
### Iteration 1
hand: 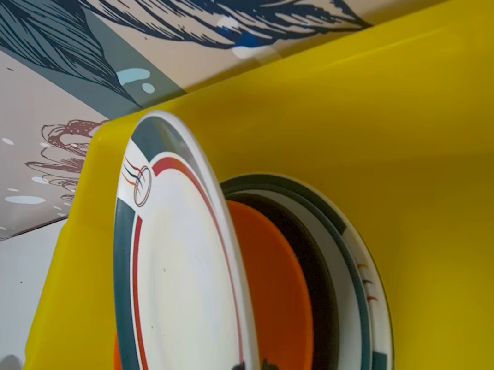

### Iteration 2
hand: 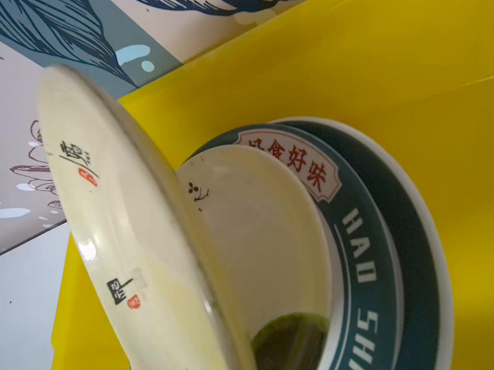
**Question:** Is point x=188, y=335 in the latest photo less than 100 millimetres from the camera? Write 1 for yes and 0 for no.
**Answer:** 0

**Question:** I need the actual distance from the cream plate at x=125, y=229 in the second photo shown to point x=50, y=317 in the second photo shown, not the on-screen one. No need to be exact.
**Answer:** 328 millimetres

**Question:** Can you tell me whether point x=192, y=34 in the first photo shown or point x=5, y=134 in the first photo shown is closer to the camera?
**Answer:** point x=192, y=34 in the first photo shown

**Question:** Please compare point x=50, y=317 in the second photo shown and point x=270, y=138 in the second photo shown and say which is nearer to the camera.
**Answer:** point x=270, y=138 in the second photo shown

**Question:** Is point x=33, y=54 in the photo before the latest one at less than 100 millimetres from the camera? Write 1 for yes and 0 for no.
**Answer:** 0

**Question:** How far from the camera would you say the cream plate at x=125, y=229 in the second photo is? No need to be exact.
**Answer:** 160 millimetres

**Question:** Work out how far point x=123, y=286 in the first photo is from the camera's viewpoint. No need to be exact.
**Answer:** 218 millimetres

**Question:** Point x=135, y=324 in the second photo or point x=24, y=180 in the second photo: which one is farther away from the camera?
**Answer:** point x=24, y=180 in the second photo

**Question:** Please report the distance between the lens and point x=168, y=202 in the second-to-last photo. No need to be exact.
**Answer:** 173 millimetres

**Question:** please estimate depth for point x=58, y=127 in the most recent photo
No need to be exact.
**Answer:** 139 millimetres

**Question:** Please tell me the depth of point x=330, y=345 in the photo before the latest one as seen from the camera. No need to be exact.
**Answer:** 144 millimetres

